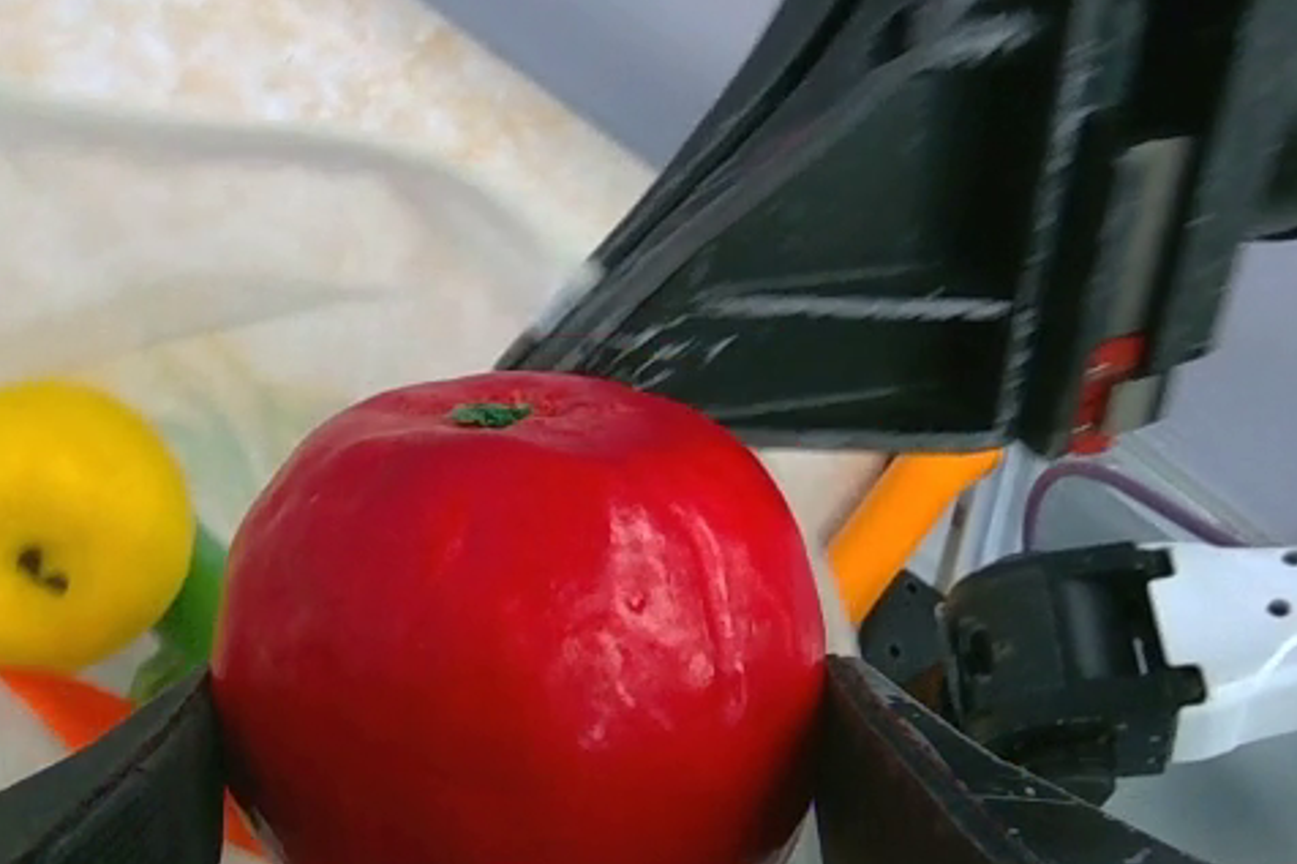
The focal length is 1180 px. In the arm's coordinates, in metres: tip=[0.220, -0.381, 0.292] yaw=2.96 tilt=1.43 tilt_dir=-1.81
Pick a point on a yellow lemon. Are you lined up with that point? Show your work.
Yellow lemon: pixel (74, 500)
Going straight down, the gripper lands at: (531, 687)
Gap right in the image ≈ -0.063 m
Gap up in the image ≈ 0.092 m
Image right, in the arm's axes = (cos(yaw), sin(yaw)) = (cos(2.96), sin(2.96)) = (-0.984, 0.181)
Image up, in the arm's axes = (-sin(yaw), cos(yaw)) = (-0.181, -0.984)
Move = gap right × image right + gap up × image up = -0.063 × (-0.984, 0.181) + 0.092 × (-0.181, -0.984) = (0.045, -0.102) m
New position = tip + move = (0.220, -0.381) + (0.045, -0.102) = (0.265, -0.483) m
Length of the move = √(0.045² + (-0.102)²) = 0.111 m
Lined up (within 0.02 m)? 0.111 ≥ 0.02, so no
